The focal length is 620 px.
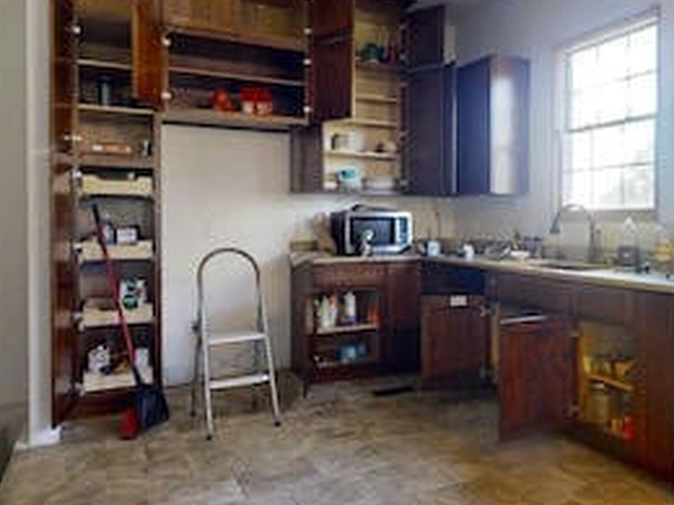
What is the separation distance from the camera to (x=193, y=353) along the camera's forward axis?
15.6ft

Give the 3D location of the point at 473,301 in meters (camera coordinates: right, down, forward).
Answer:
(0.89, 0.31, 3.86)

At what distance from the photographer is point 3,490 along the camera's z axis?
3.17 m

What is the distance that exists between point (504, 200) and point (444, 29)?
1.44 m

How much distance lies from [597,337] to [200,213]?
115 inches

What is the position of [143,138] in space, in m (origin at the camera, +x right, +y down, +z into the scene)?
(-1.18, -0.76, 4.46)

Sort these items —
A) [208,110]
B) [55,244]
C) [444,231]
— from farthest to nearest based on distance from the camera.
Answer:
[444,231]
[208,110]
[55,244]

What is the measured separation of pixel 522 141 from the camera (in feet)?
14.1

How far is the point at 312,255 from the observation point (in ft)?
15.5

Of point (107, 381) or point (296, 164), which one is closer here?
point (107, 381)

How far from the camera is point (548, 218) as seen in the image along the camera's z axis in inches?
163

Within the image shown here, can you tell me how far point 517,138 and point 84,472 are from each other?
321 cm

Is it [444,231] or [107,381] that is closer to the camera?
[107,381]

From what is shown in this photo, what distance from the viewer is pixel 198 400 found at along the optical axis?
14.2 ft

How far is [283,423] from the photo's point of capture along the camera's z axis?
12.3 feet

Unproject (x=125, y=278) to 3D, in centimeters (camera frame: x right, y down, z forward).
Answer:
(-126, 15, 440)

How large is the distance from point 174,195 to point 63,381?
1.46m

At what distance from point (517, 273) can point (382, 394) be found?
131cm

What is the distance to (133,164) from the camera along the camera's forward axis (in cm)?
421

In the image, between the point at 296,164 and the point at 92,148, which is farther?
the point at 296,164

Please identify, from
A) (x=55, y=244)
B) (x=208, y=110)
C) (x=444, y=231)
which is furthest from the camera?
(x=444, y=231)

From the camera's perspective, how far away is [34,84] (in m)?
3.60

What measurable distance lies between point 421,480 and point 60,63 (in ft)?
9.40
